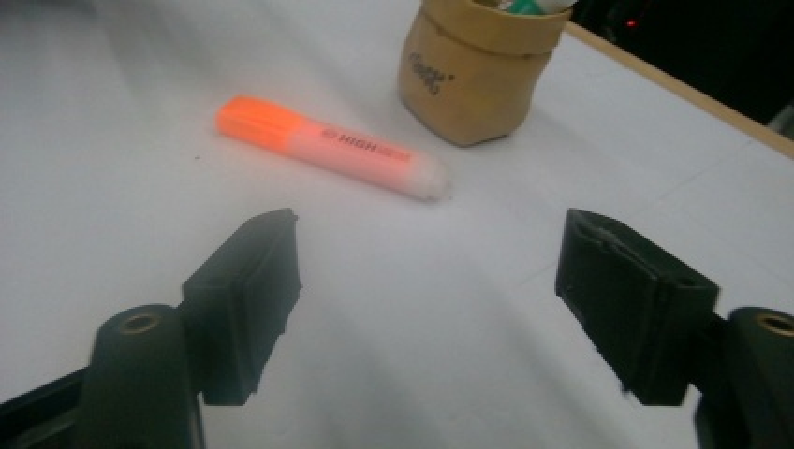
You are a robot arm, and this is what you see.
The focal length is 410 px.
**Question:** In standard image coordinates, is the x value of the highlighter near (251, 118) less than half the image width? Answer in JSON.
**Answer:** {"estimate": "yes"}

**Question:** If a laser pointer's dot moved from the tan cup near (478, 49) to the highlighter near (251, 118) on a screen displaying this picture, would it travel right or left? Answer in JSON.
**Answer:** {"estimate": "left"}

